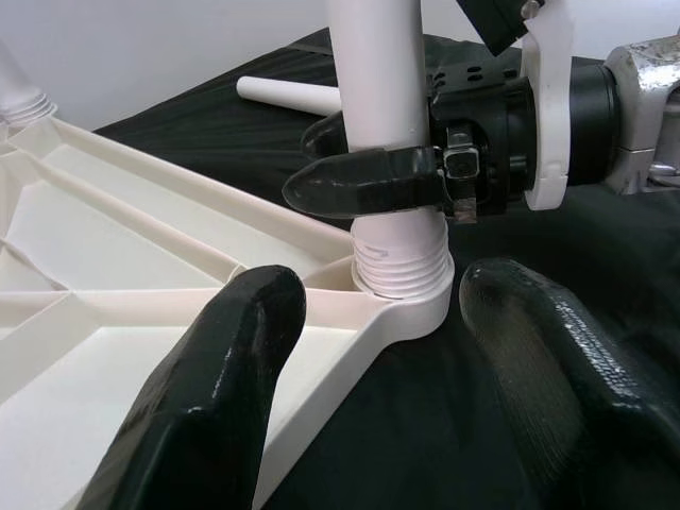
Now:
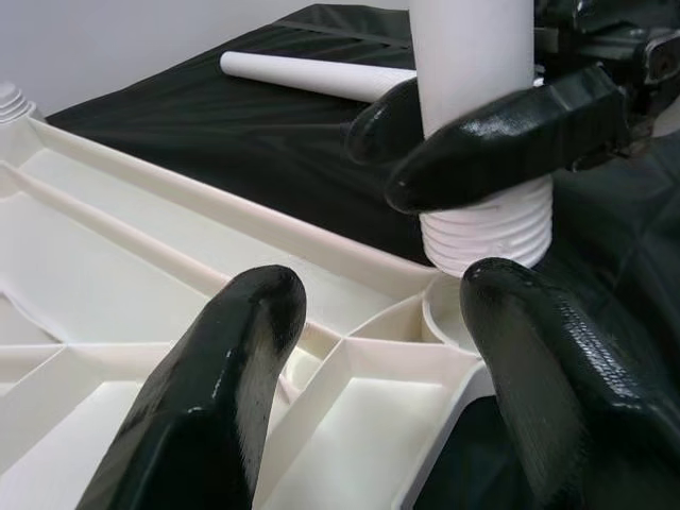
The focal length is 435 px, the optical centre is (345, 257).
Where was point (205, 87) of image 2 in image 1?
[222, 107]
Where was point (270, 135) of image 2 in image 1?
[276, 151]
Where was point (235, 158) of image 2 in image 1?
[243, 172]
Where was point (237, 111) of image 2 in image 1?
[249, 129]
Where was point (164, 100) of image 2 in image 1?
[184, 119]
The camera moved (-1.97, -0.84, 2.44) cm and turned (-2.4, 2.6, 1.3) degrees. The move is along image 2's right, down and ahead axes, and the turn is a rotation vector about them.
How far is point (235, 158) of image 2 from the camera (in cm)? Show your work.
Match in image 1: (243, 172)
Lens distortion: small
Without the rotation = (243, 172) rotated by (2.4, -2.6, -1.3) degrees = (219, 154)
Disparity in x = 219 - 235 = -16 px
Pixels from centre = 219 - 345 = -126 px
Depth = (focal length × move right - pixels from centre × move ahead) / disparity = (435 × (-1.97) - (-126) × 2.44) / (-16) = (-856.95 - (-307.44)) / (-16) = -549.51 / (-16) = 34.3 cm
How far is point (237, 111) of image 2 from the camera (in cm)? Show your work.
Match in image 1: (249, 129)
Lens distortion: small
Without the rotation = (249, 129) rotated by (2.4, -2.6, -1.3) degrees = (223, 110)
Disparity in x = 223 - 237 = -14 px
Pixels from centre = 223 - 345 = -122 px
Depth = (focal length × move right - pixels from centre × move ahead) / disparity = (435 × (-1.97) - (-122) × 2.44) / (-14) = (-856.95 - (-297.68)) / (-14) = -559.27 / (-14) = 39.9 cm
